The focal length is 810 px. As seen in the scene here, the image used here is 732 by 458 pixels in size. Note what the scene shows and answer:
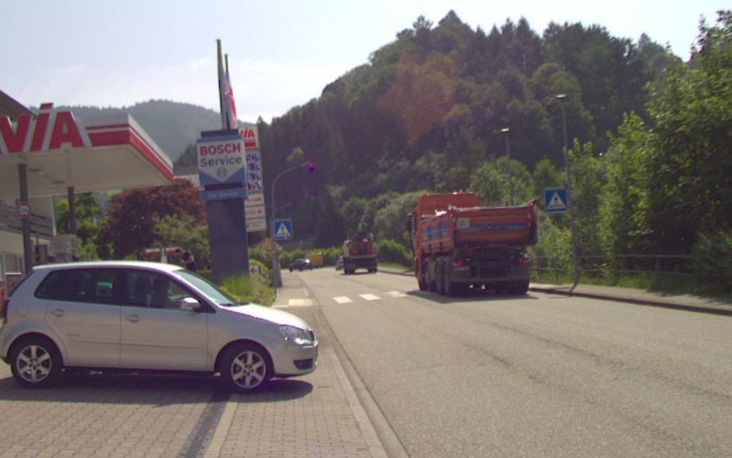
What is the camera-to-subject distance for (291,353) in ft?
29.8

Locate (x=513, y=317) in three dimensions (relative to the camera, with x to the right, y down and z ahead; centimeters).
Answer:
(300, 180, 1712)

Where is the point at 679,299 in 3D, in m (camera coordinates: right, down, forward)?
(6.94, 1.54, 18.90)

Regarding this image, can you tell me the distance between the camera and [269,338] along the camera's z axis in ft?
29.6

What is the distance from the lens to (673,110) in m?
23.8

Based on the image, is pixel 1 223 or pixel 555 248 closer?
pixel 1 223

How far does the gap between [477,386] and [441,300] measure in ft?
53.1

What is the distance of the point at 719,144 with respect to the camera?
20.9 meters

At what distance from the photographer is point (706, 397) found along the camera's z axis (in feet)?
24.7

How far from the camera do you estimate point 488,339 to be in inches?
539

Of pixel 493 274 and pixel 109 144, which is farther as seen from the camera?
pixel 493 274

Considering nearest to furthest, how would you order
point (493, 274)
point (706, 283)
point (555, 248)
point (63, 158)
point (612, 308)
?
1. point (612, 308)
2. point (706, 283)
3. point (63, 158)
4. point (493, 274)
5. point (555, 248)

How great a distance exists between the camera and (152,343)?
8.93m

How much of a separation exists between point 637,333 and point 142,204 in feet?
147

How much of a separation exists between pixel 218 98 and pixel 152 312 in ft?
45.8

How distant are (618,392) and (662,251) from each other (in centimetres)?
1783

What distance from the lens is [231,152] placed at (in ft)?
65.6

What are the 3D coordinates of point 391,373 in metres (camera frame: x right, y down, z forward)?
(0.33, 1.91, 11.06)

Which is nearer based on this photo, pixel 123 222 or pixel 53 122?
pixel 53 122

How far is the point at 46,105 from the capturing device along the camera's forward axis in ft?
66.9

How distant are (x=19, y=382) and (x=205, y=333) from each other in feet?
7.19

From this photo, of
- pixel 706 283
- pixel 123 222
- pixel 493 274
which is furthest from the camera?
pixel 123 222

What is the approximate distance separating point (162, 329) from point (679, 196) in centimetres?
1851
